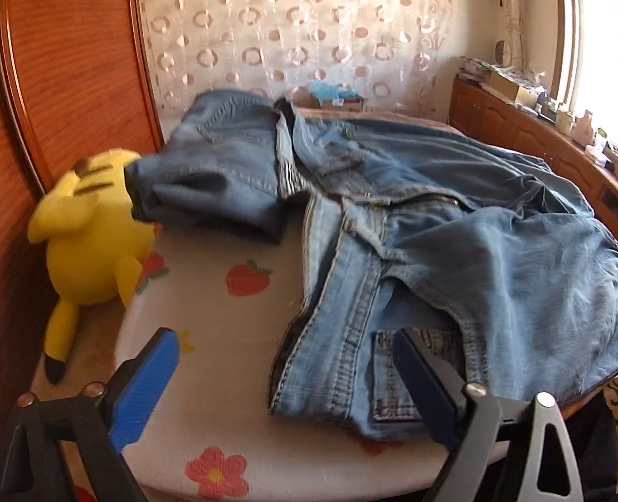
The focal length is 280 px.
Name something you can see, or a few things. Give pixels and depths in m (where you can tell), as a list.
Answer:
- wooden wardrobe (20,135)
- yellow plush toy (92,244): 0.347 m

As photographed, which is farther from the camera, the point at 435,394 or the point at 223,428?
the point at 223,428

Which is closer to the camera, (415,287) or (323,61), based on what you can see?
(415,287)

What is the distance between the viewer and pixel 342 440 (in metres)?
0.126

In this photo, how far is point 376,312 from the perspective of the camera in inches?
6.82

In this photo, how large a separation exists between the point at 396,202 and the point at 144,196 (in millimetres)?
214

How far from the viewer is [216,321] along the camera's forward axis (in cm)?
17.9

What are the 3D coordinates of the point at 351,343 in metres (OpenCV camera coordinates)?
(0.025, 0.052, 0.151)

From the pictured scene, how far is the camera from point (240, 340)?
0.169m

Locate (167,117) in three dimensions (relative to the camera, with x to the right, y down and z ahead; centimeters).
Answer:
(-105.3, -103.5, 177.2)

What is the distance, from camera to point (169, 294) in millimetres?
192

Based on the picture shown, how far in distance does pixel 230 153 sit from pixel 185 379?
0.628 ft

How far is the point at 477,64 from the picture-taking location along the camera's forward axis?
1410mm

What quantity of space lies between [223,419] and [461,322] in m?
0.152

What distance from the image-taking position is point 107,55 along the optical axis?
565 millimetres

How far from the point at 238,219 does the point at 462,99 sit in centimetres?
226.6

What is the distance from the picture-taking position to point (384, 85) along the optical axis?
1.750 metres

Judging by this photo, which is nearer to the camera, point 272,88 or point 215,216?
point 215,216
